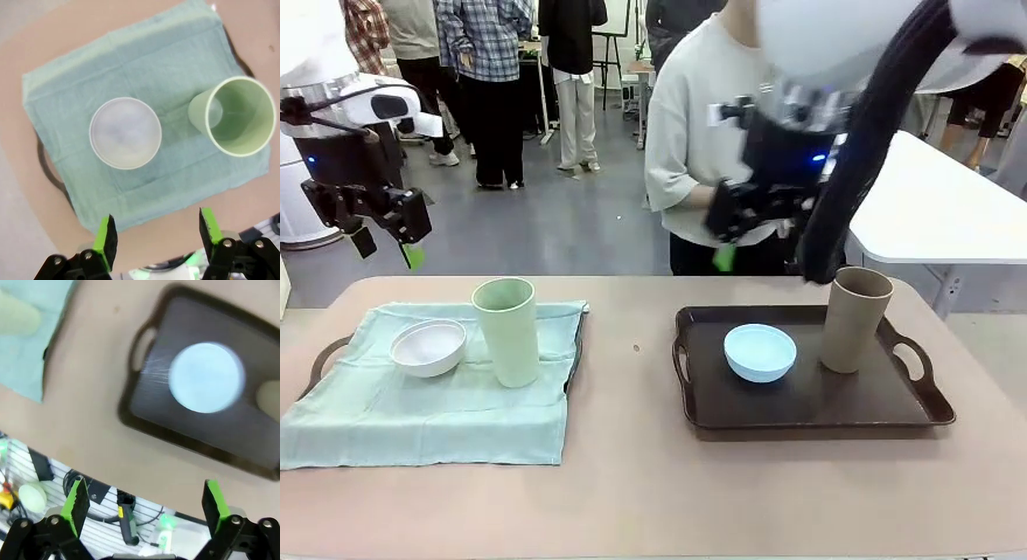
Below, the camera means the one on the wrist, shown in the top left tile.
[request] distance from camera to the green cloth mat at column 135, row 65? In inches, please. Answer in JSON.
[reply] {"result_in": 13.6}
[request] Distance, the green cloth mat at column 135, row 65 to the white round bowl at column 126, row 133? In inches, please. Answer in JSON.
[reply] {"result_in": 4.7}
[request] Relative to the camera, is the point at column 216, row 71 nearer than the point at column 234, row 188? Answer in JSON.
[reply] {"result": true}
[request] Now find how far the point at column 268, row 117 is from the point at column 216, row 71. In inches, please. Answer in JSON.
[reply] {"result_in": 6.4}
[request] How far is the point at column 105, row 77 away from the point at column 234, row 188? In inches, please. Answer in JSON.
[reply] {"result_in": 13.6}
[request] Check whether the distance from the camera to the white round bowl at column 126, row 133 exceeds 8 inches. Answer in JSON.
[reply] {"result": true}
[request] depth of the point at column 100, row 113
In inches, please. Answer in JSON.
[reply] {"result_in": 13.9}
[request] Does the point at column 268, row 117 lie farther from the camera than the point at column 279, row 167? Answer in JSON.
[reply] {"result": false}
